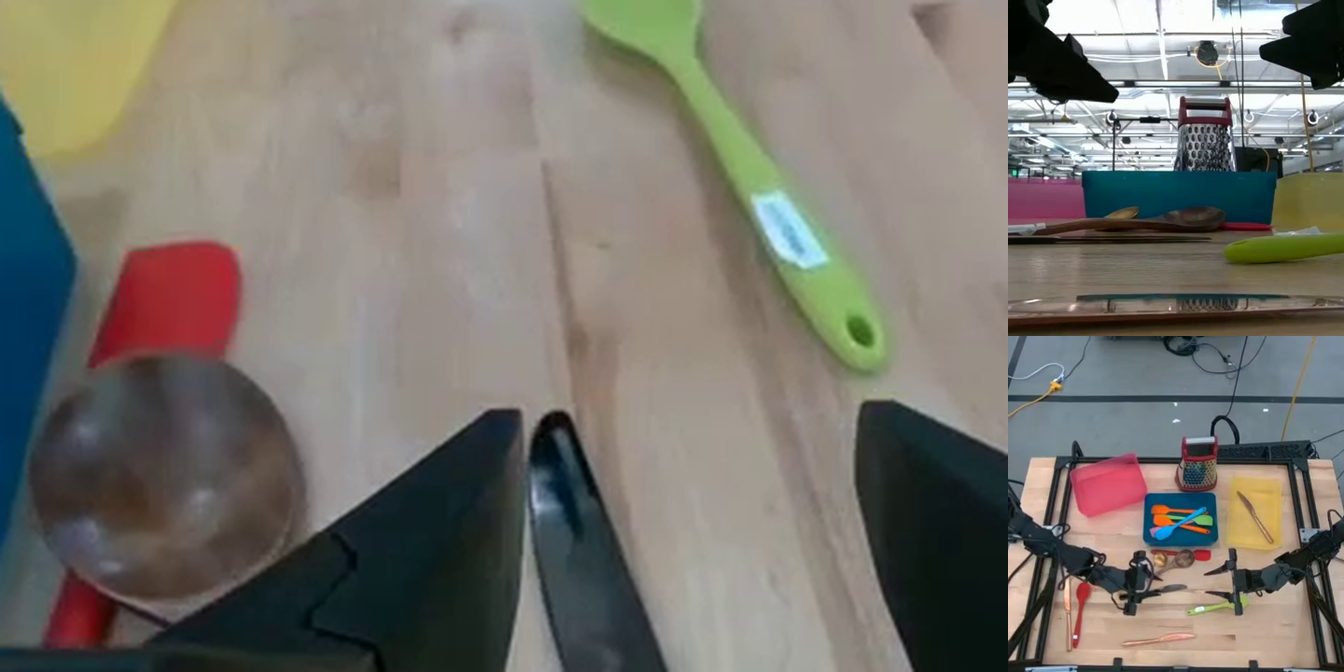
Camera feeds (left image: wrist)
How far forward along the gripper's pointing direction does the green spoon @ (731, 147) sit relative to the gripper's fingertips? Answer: 18.6 cm
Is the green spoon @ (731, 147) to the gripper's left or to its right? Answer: Right
